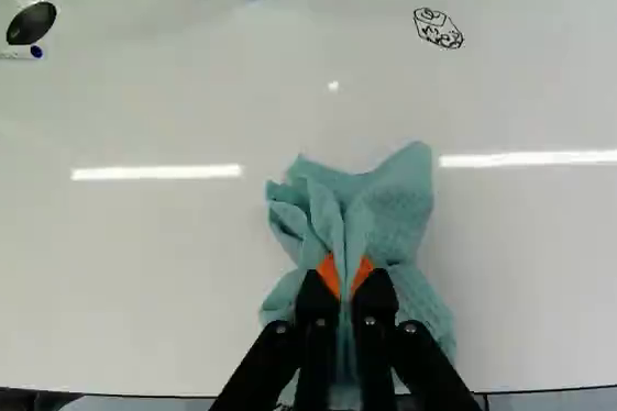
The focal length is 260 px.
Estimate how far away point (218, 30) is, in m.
0.35
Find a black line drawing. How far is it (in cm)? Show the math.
Location: (437, 28)
Opposite edges: (413, 17), (463, 40)
Size in pixels = sqrt((463 - 413)^2 + (40 - 17)^2) = 55 px
Actual size: about 7.0 cm
Distance = focal length * actual size / size in pixels = 260 * 7.0 / 55 = 33.1 cm
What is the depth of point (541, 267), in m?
0.25
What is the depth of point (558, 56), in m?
0.31
